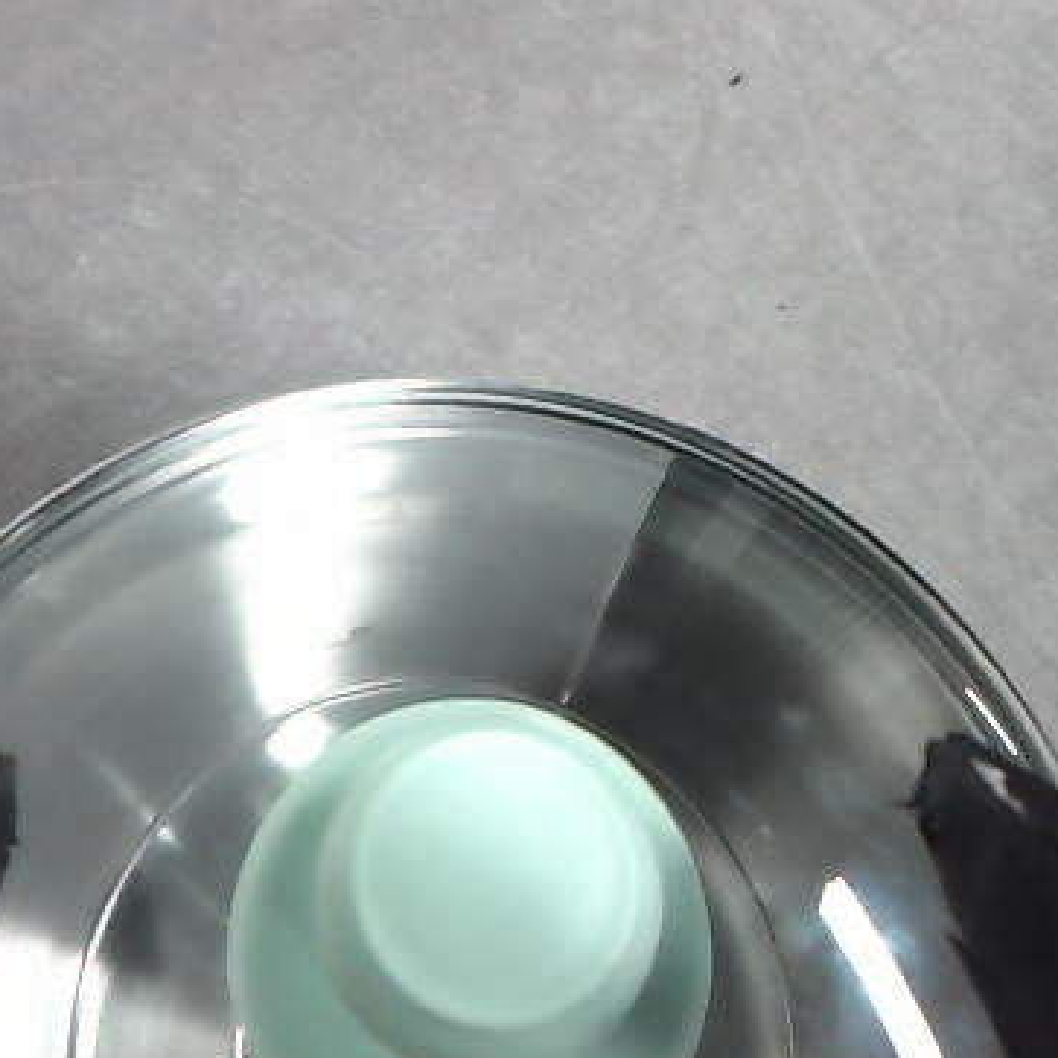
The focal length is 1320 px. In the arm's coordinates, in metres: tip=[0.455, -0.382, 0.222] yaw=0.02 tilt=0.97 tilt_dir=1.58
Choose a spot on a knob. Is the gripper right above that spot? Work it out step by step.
Knob: at (476, 884)
Going straight down, the gripper lands at: (481, 782)
Error right in the picture ≈ -0.001 m
Error up in the picture ≈ -0.011 m
Picture right, in the arm's axes = (cos(yaw), sin(yaw)) = (cos(0.02), sin(0.02)) = (1.000, 0.020)
Picture up, in the arm's axes = (-sin(yaw), cos(yaw)) = (-0.020, 1.000)
Move = error right · picture right + error up · picture up = -0.001 · (1.000, 0.020) + (-0.011) · (-0.020, 1.000) = (-0.001, -0.011) m
New position = tip + move = (0.455, -0.382) + (-0.001, -0.011) = (0.454, -0.393) m
Distance to move = √((-0.001)² + (-0.011)²) = 0.011 m
Lined up (within 0.02 m)? 0.011 < 0.02, so yes
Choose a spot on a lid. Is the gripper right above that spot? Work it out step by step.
Lid: at (394, 642)
Going straight down, the gripper lands at: (481, 782)
Error right in the picture ≈ -0.012 m
Error up in the picture ≈ 0.051 m
Picture right, in the arm's axes = (cos(yaw), sin(yaw)) = (cos(0.02), sin(0.02)) = (1.000, 0.020)
Picture up, in the arm's axes = (-sin(yaw), cos(yaw)) = (-0.020, 1.000)
Move = error right · picture right + error up · picture up = -0.012 · (1.000, 0.020) + 0.051 · (-0.020, 1.000) = (-0.013, 0.051) m
New position = tip + move = (0.455, -0.382) + (-0.013, 0.051) = (0.442, -0.331) m
Distance to move = √((-0.013)² + 0.051²) = 0.053 m
Lined up (within 0.02 m)? 0.053 ≥ 0.02, so no
